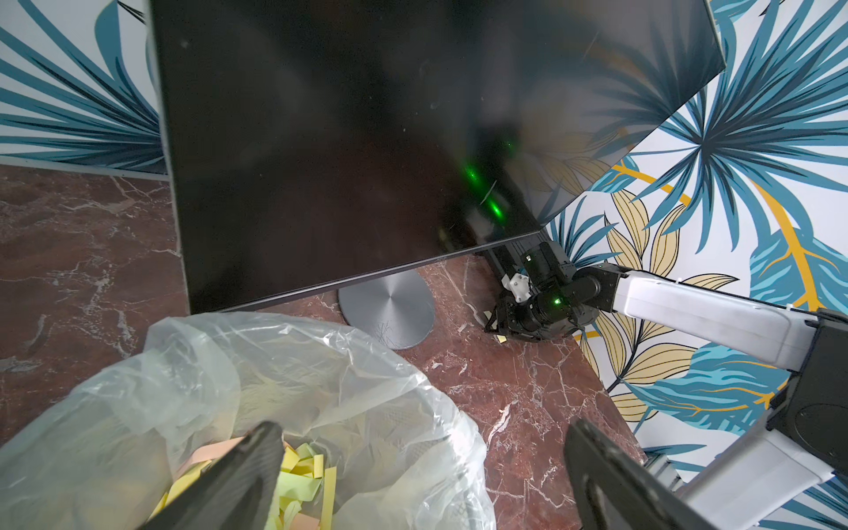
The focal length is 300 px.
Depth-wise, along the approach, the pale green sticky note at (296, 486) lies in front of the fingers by 11 cm.
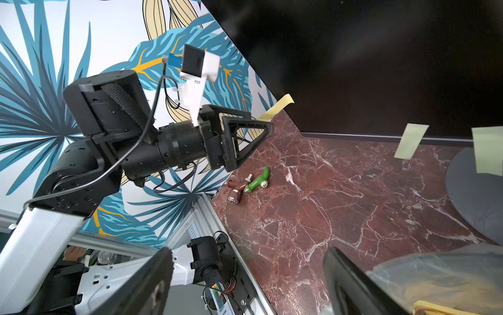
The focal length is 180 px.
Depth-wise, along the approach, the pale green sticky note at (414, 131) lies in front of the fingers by 15 cm.
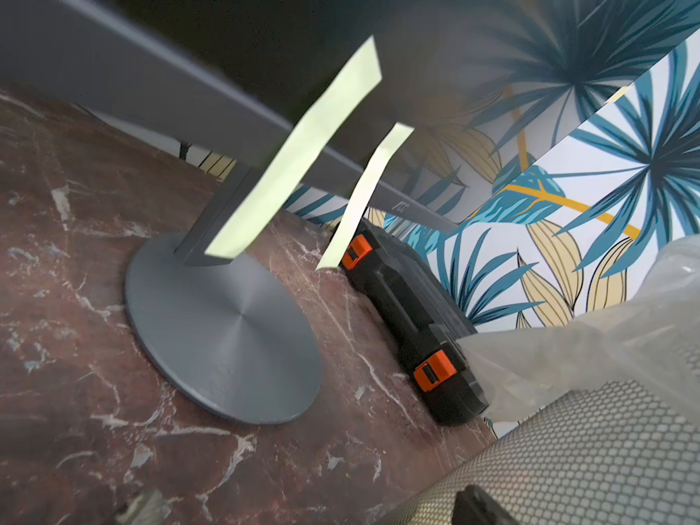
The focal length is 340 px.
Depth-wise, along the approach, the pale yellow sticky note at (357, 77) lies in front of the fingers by 6 cm.
